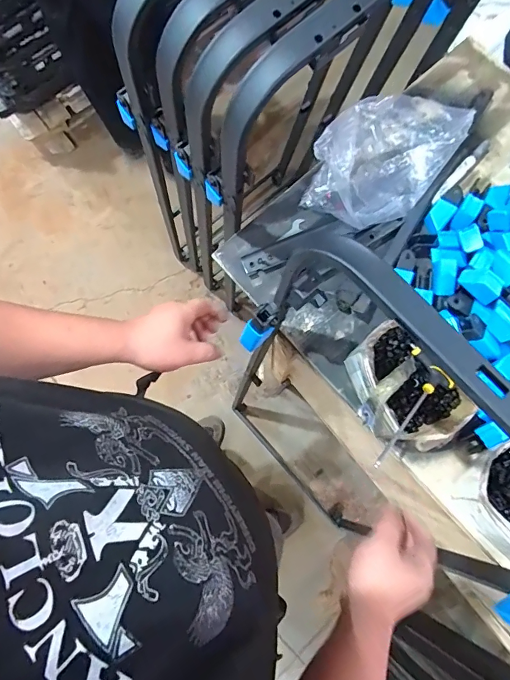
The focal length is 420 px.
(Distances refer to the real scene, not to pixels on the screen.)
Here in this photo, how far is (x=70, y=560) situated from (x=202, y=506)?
11.2 centimetres

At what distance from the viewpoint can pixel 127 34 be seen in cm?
47.0

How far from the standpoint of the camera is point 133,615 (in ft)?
0.73

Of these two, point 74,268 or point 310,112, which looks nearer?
point 310,112

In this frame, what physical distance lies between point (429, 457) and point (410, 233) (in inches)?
14.01

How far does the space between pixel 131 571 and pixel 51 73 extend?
158.3 centimetres

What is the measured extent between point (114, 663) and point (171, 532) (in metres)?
0.09

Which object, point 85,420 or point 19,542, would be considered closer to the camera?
point 19,542

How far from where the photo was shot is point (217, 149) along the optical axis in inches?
21.07

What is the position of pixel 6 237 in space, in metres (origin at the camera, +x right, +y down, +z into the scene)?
(-0.912, -0.375, 1.535)

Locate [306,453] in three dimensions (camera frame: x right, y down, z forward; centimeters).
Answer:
(17.0, 37.4, 137.3)

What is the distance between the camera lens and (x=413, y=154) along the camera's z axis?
702 mm

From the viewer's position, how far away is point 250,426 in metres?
1.39

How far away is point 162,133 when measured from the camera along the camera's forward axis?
614mm

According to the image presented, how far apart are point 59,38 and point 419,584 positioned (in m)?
1.61

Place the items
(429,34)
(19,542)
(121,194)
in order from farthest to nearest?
(121,194)
(429,34)
(19,542)

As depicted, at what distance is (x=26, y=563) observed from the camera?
201 millimetres

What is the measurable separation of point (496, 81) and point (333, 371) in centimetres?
60.4

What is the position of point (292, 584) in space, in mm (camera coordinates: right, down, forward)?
(107, 695, 1185)

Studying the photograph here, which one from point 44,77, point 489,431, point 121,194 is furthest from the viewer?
point 121,194

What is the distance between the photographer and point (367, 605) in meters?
0.41

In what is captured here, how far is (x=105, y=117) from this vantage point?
5.176 ft

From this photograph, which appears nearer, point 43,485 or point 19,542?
point 19,542
